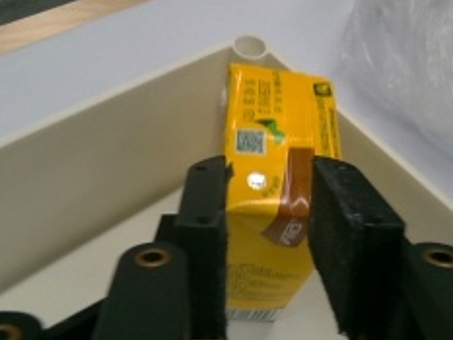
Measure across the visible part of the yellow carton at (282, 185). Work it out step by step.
Physical span ≈ 9.8 cm
Edge pixels: (282, 70), (282, 307)
Span in the image = 307 - 70 = 237 px
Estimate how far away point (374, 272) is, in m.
0.079
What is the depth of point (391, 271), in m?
0.079
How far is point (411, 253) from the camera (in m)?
0.073
